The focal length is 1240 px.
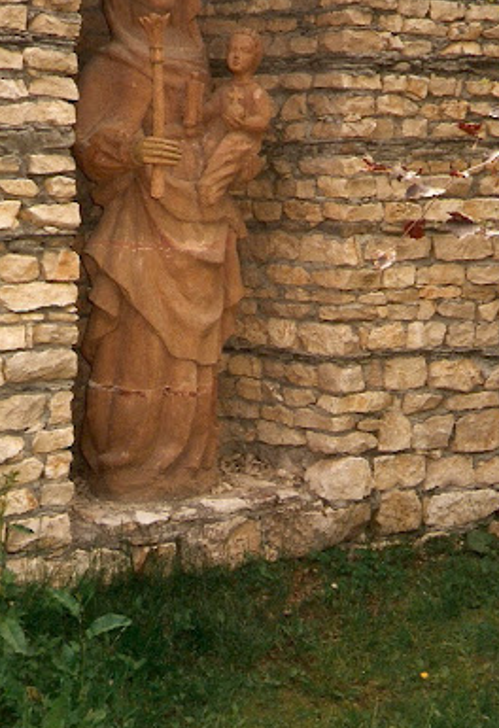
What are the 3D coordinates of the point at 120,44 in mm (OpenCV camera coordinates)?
(-594, -1468, 5635)

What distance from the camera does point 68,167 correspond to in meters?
5.10

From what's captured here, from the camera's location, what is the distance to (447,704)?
4.94m

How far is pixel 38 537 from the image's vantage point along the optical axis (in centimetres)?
519

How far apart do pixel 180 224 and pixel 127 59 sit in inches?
31.1

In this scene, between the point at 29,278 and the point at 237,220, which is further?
the point at 237,220

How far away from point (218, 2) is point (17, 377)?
2317mm

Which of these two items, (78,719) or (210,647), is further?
(210,647)

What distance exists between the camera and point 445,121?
19.7ft

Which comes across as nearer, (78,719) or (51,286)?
(78,719)

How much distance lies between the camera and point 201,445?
5.99 meters

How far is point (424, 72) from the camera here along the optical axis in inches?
234

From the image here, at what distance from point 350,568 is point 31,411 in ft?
5.82

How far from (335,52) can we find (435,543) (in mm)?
2440

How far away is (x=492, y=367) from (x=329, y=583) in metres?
1.36

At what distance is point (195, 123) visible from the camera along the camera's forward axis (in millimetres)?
5806

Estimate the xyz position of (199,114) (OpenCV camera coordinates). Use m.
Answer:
(-0.24, -1.18, 5.82)

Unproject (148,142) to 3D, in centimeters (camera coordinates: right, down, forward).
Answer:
(-45, -98, 548)

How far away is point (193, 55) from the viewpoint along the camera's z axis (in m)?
5.84

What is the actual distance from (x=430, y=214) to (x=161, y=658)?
8.01 ft

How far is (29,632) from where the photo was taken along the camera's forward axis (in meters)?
4.84
